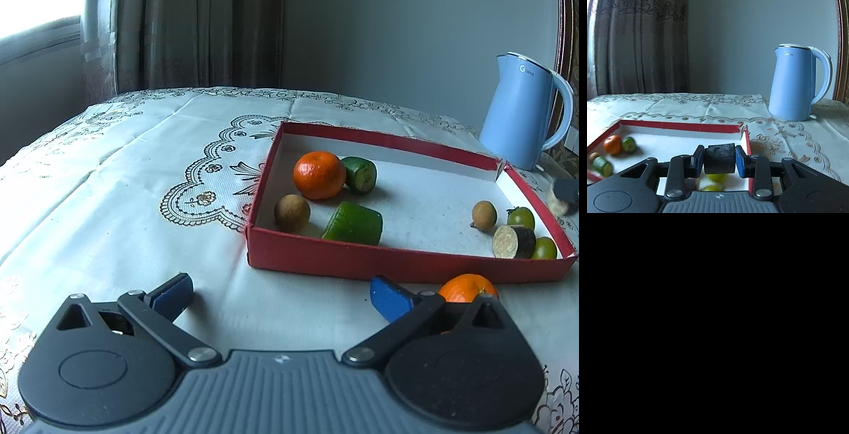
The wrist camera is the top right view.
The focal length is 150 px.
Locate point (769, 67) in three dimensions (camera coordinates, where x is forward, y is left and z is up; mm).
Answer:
(1034, -369, 284)

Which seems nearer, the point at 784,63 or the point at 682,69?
the point at 784,63

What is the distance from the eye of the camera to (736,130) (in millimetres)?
315

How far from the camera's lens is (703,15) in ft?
3.72

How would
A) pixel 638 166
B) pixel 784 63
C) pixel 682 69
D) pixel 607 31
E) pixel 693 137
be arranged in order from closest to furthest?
pixel 638 166 → pixel 693 137 → pixel 784 63 → pixel 607 31 → pixel 682 69

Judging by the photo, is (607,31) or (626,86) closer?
(607,31)

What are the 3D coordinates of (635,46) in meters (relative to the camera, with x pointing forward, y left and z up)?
(0.849, 0.555, 0.409)

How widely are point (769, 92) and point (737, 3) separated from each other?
0.75m

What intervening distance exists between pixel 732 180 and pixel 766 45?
100.4 centimetres

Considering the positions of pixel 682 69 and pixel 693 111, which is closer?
pixel 693 111

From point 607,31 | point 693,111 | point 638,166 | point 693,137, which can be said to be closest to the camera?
point 638,166

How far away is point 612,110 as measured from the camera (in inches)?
18.86

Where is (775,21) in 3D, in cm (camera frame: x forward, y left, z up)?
(88.8, -40.3, 59.8)

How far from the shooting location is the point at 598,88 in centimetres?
69.0

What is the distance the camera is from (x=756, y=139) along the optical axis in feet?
1.08

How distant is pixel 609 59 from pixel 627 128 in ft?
2.17

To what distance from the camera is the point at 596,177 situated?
15.3 centimetres

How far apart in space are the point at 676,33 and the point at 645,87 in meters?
0.57

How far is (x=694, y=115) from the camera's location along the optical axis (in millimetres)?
444

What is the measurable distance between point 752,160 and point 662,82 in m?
1.23

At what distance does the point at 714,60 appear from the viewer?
3.982ft

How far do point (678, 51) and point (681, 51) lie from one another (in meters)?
0.03

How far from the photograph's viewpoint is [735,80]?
3.882ft
